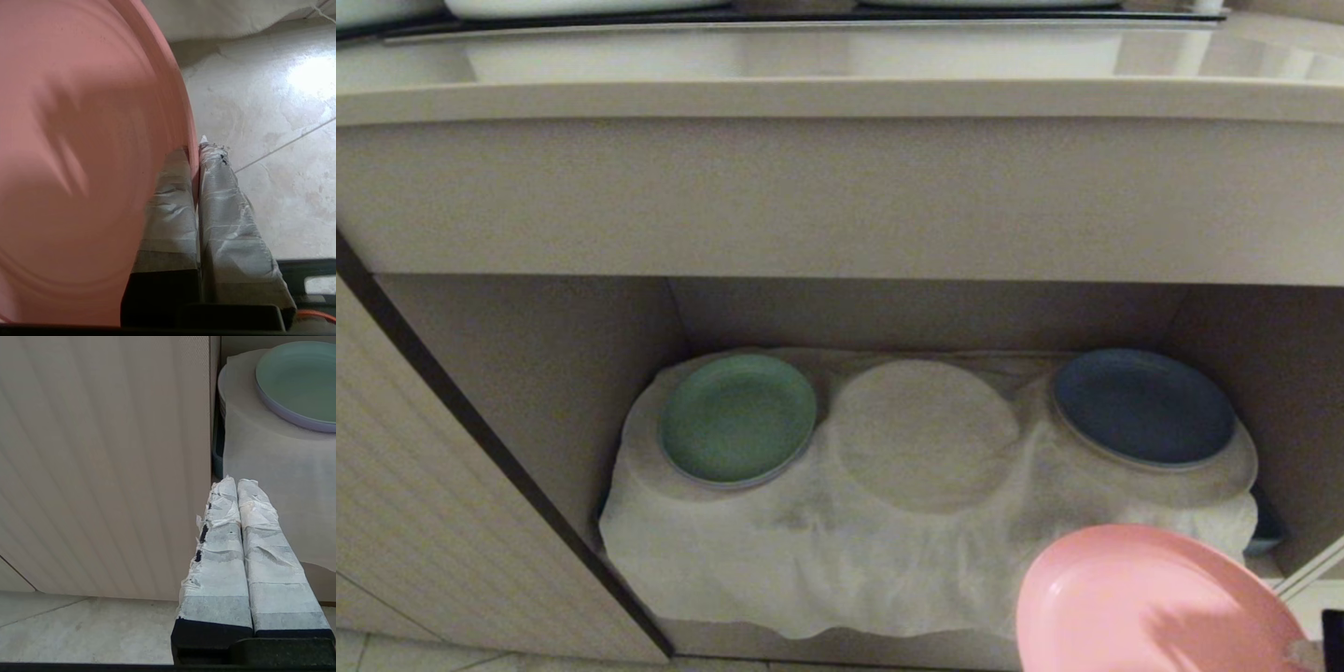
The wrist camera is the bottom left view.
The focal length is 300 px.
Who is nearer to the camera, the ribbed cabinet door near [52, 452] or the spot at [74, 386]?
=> The spot at [74, 386].
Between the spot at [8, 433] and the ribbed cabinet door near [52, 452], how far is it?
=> 4.6 centimeters.
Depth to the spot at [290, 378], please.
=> 44.5 centimeters.
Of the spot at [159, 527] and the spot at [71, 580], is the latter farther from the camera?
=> Yes.
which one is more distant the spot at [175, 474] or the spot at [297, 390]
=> The spot at [297, 390].
